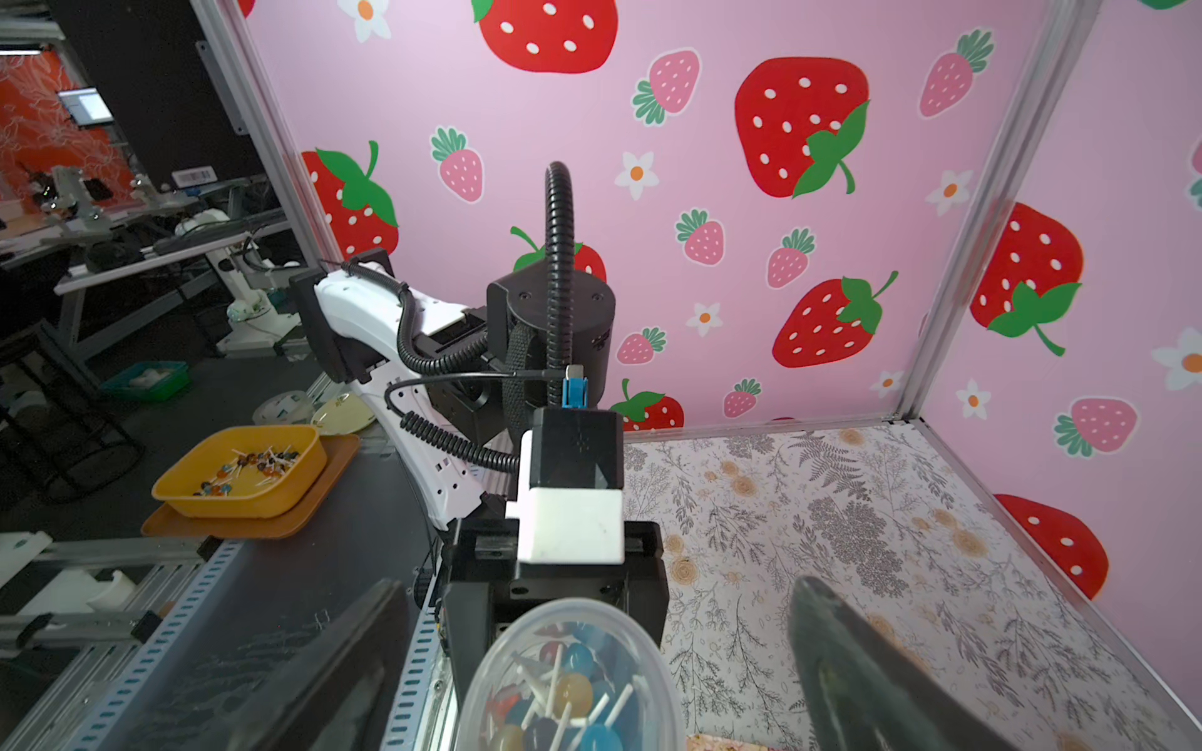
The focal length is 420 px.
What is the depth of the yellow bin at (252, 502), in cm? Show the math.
Physical size: about 25.6 cm
Edge pixels: (166, 471), (320, 471)
Size in pixels = 320 - 166 = 154 px
Depth = focal length * physical size / size in pixels = 420 * 25.6 / 154 = 69.8 cm
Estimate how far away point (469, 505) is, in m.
0.486
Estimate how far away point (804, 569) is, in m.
0.590
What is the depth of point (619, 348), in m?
0.777
